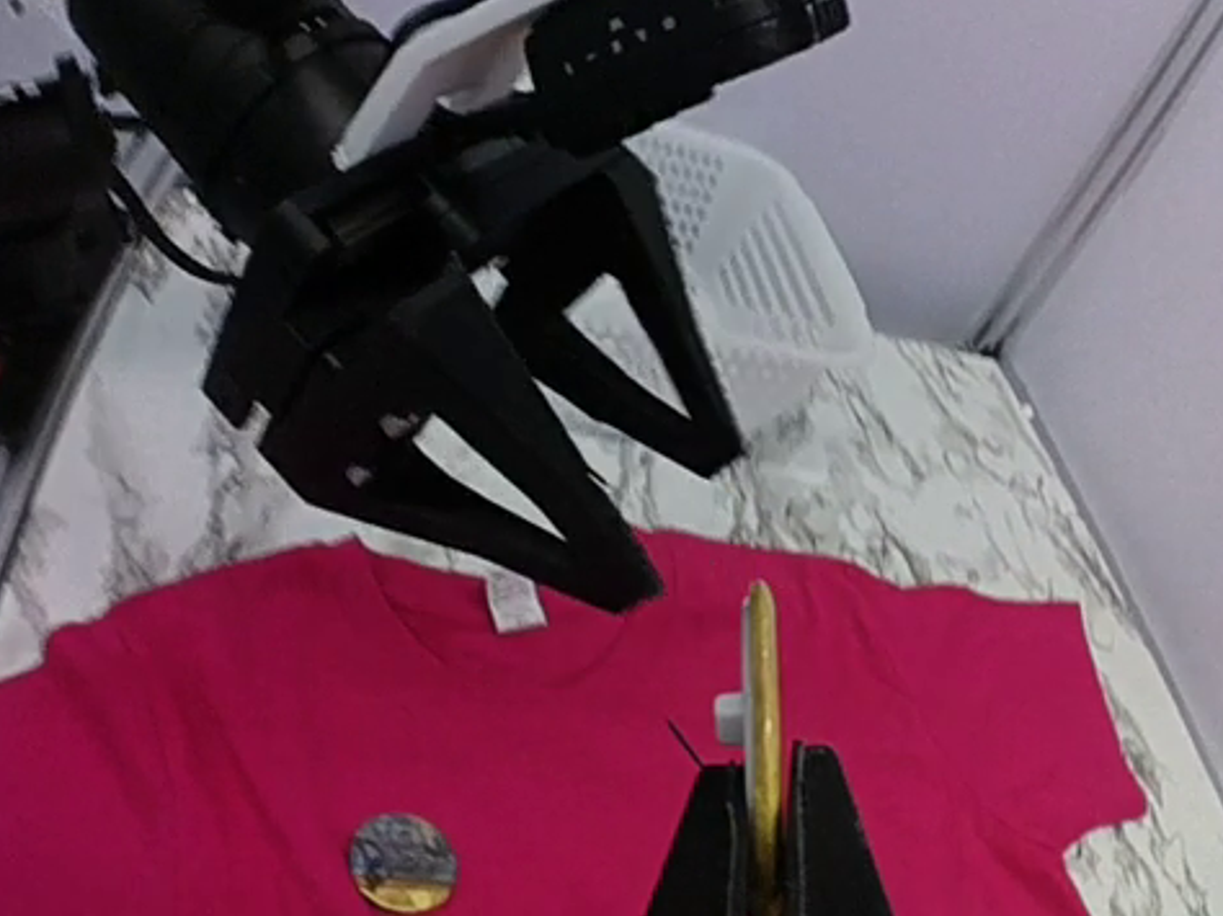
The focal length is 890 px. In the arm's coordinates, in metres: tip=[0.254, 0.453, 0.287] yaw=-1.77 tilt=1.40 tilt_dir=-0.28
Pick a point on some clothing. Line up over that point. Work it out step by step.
Clothing: pixel (145, 808)
Where the gripper would land: below the picture
Error right in the picture ≈ -0.123 m
Error up in the picture ≈ 0.059 m
Picture right, in the arm's axes = (cos(yaw), sin(yaw)) = (cos(-1.77), sin(-1.77)) = (-0.198, -0.980)
Picture up, in the arm's axes = (-sin(yaw), cos(yaw)) = (0.980, -0.198)
Move = error right × picture right + error up × picture up = -0.123 × (-0.198, -0.980) + 0.059 × (0.980, -0.198) = (0.082, 0.109) m
Goal = tip + move = (0.254, 0.453) + (0.082, 0.109) = (0.336, 0.562) m
Length of the move = √(0.082² + 0.109²) = 0.136 m
Already lined up (within 0.02 m)? 0.136 ≥ 0.02, so no
